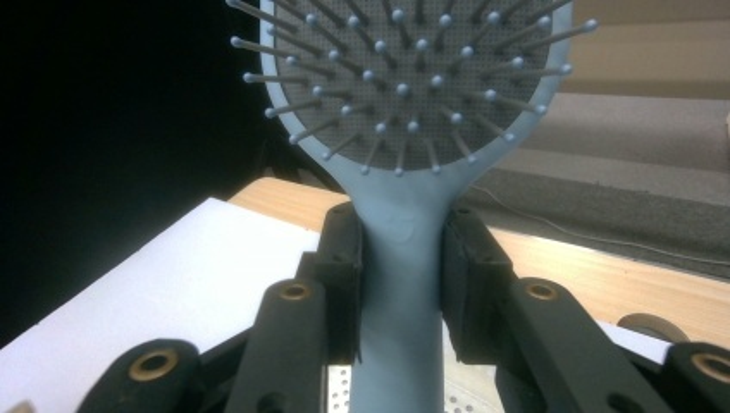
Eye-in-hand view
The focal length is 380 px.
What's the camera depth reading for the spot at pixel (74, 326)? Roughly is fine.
The camera's distance to the spot at pixel (74, 326) comes out to 41 centimeters.
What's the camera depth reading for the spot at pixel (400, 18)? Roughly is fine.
The camera's distance to the spot at pixel (400, 18) comes out to 8 centimeters.
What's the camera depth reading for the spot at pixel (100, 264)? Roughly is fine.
The camera's distance to the spot at pixel (100, 264) comes out to 57 centimeters.
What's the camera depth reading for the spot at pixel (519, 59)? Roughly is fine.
The camera's distance to the spot at pixel (519, 59) comes out to 8 centimeters.
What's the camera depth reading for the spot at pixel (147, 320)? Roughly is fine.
The camera's distance to the spot at pixel (147, 320) comes out to 39 centimeters.
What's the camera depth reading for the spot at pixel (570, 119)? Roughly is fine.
The camera's distance to the spot at pixel (570, 119) comes out to 188 centimeters.
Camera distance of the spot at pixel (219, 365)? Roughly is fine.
Seen from the camera, the spot at pixel (219, 365) lies at a depth of 6 centimeters.
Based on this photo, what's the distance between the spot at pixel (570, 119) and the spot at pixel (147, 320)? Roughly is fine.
The segment joining the spot at pixel (570, 119) and the spot at pixel (147, 320) has a length of 204 centimeters.
